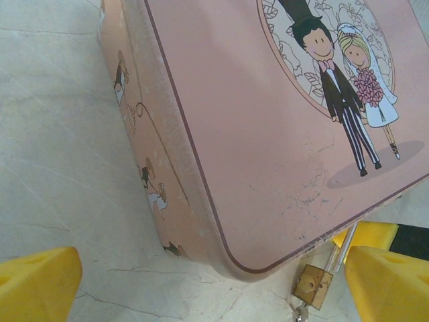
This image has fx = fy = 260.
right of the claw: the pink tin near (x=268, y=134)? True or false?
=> True
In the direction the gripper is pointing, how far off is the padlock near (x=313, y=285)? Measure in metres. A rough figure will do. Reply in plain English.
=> The remaining forward travel before the fingers are even with the padlock near (x=313, y=285) is 0.07 m.
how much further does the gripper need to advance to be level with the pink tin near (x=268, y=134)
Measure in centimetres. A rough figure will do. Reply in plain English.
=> The forward distance from the fingertips along the tool axis to the pink tin near (x=268, y=134) is 4 cm.
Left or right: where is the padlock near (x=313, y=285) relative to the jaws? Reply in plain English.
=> The padlock near (x=313, y=285) is positioned to the gripper's right.
